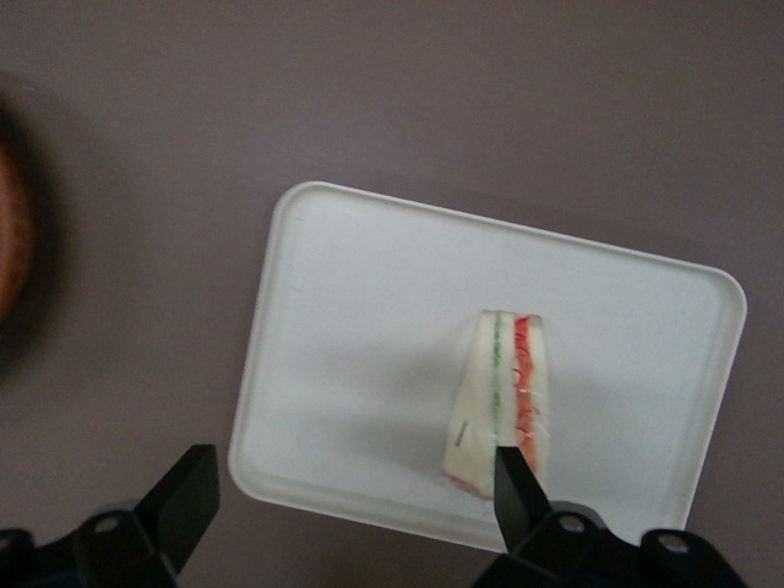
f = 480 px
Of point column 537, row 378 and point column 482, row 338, point column 537, row 378 is higher.
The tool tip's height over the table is 225 millimetres.
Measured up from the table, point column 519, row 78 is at 0 millimetres.
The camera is 383 millimetres above the table.
